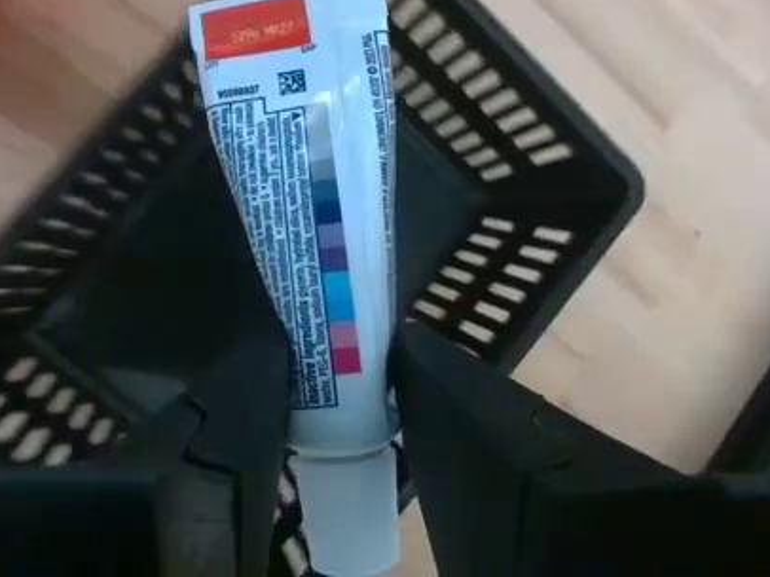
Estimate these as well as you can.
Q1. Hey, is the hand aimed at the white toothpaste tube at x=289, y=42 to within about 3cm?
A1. No

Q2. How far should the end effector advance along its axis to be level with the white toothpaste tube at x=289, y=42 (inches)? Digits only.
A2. 0.4

